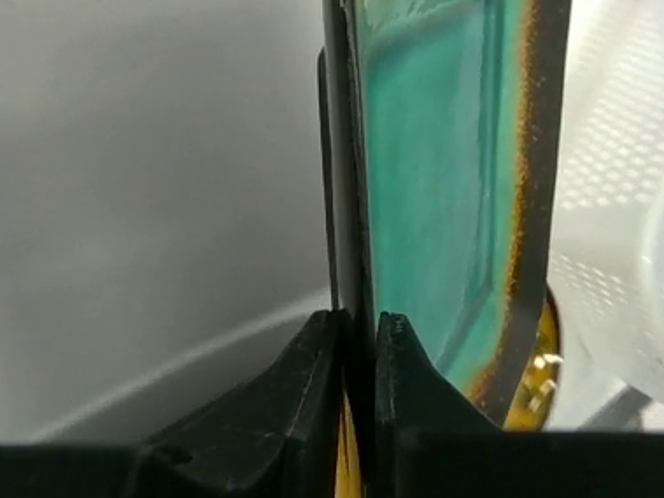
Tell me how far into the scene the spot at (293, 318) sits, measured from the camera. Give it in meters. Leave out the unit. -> 0.330
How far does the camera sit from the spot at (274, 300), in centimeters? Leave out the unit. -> 32.0
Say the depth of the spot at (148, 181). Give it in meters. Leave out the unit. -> 0.268
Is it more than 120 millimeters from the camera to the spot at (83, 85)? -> Yes
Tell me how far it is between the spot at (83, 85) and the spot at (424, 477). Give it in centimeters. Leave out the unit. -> 24.1
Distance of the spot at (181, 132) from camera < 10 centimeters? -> No
